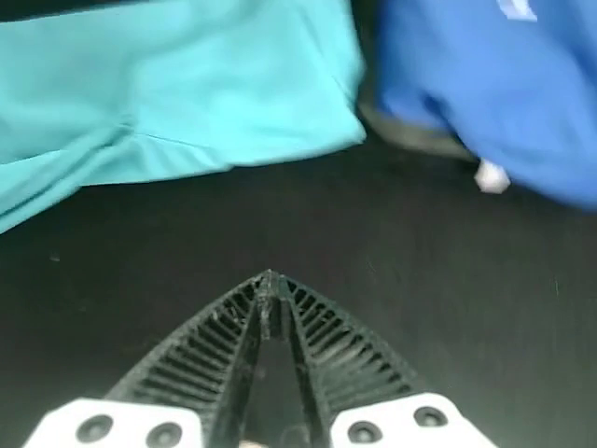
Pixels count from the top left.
1. Please report the distance between the lens and the spot at pixel column 430, row 306. (Unit: mm) No need to be exact. Just the number.
299
2. Please compute the straight-line distance between the spot at pixel column 545, row 152 and the spot at pixel column 40, row 89. (Unit: mm) No need to be exact. Just the number.
326
3. How far into the scene is the spot at pixel column 40, row 89, counting from the camera? (Unit: mm) No need to be exact. Just the number.
289
4. Identify whichever of the spot at pixel column 104, row 415 and the spot at pixel column 545, row 152 lies farther from the camera.
spot at pixel column 545, row 152
5. Is the spot at pixel column 156, row 387 nearer than 62 millimetres to the camera or not? Yes or no?
no
6. Depth to the spot at pixel column 51, row 122, please. (Unit: mm) No need to be exact. Just the number.
287
7. Can you tell how far the spot at pixel column 465, row 219 is from the camera? (Unit: mm) No need to be exact. Just the number.
299
